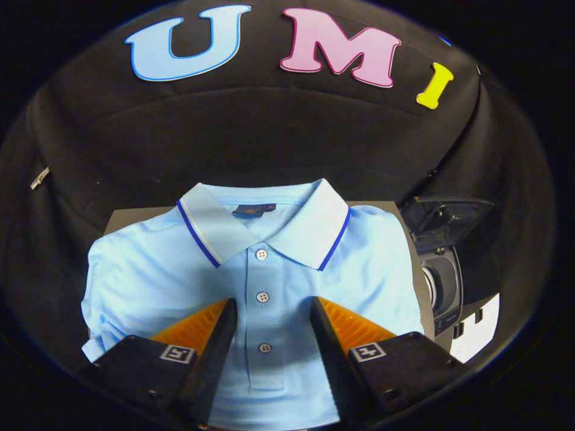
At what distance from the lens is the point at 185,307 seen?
116 millimetres

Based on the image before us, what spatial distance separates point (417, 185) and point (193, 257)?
47.81 inches

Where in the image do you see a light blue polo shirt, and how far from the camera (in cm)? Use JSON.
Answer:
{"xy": [252, 269], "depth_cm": 13.6}

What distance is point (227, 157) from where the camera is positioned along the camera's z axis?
620 millimetres

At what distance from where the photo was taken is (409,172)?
2.818ft

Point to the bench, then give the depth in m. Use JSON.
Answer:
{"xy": [138, 216], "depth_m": 0.185}

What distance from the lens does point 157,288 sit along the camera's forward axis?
0.392ft

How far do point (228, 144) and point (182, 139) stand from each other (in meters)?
0.151

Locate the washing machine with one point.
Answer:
(444, 269)

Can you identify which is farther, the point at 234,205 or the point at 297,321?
the point at 234,205

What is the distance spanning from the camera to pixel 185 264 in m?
0.135

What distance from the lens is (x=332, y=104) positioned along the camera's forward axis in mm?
514

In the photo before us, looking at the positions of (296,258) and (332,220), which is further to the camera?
(332,220)

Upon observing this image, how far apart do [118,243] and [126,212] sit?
3.36 inches

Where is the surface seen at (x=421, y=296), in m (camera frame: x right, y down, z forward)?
(0.129, 0.084, 0.138)

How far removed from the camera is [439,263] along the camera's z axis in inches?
17.64

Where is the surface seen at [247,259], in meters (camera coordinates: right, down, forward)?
(-0.030, 0.038, 0.141)

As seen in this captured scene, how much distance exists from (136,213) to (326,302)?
232 millimetres

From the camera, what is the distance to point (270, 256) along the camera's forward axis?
0.143 m

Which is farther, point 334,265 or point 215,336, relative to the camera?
point 334,265
